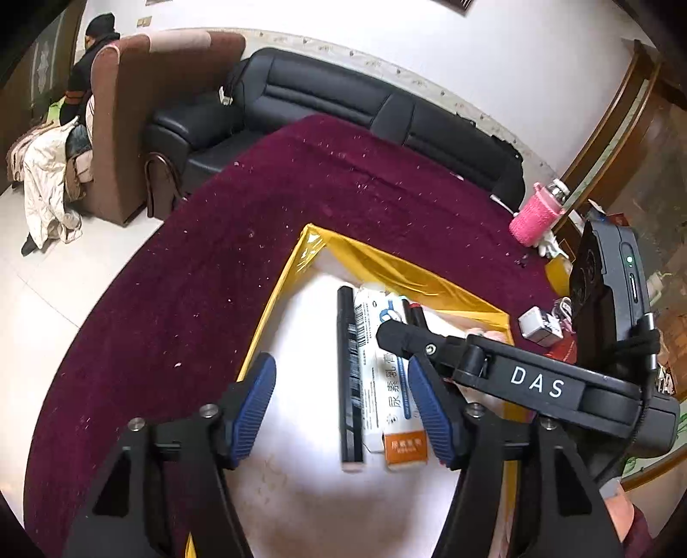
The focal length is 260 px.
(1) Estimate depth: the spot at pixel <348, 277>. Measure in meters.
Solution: 0.23 m or so.
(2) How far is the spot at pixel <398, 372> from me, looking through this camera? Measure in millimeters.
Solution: It's roughly 178 mm from the lens.
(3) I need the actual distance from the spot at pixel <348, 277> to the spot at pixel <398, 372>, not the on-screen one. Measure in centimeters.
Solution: About 9 cm, straight-line.
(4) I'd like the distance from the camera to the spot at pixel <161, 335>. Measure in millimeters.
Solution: 147 mm from the camera.
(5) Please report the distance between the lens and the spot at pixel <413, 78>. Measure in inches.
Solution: I'd say 45 in.
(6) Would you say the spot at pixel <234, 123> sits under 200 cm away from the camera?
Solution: yes
